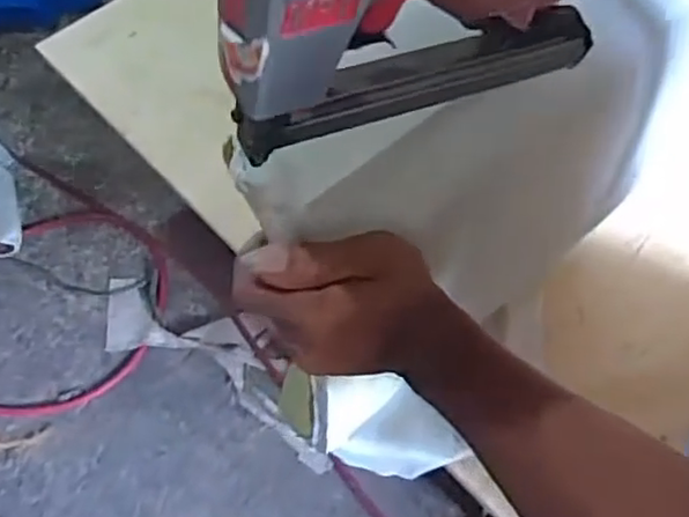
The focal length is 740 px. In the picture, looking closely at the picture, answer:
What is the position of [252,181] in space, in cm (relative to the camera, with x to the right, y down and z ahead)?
(-5.0, -4.2, 39.2)

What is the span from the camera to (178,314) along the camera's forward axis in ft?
4.685

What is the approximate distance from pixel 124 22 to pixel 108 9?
33mm

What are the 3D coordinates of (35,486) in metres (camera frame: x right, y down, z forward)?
(-0.533, 0.394, 1.225)

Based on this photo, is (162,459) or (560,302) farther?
(162,459)

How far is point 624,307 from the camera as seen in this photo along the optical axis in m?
0.868

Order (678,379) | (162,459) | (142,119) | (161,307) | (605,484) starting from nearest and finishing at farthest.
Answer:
(605,484)
(678,379)
(142,119)
(162,459)
(161,307)

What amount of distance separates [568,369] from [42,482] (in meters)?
0.899

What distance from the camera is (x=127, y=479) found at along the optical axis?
125.5 centimetres

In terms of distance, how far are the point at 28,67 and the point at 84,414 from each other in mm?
966

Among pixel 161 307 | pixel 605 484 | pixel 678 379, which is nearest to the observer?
pixel 605 484

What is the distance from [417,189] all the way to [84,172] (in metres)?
1.308

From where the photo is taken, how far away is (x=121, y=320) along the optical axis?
1418mm

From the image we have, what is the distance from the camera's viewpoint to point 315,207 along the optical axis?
402mm

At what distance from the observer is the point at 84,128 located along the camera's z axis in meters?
1.688

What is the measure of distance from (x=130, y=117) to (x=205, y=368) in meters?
0.554

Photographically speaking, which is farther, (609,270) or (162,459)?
(162,459)

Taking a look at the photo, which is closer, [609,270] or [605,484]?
[605,484]

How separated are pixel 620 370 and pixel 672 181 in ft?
1.027

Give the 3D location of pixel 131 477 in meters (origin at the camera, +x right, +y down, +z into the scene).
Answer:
(-0.373, 0.382, 1.258)

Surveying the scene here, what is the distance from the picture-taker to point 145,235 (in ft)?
5.093

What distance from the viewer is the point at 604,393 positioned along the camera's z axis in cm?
81.3

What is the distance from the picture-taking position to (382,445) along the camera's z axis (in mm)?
769
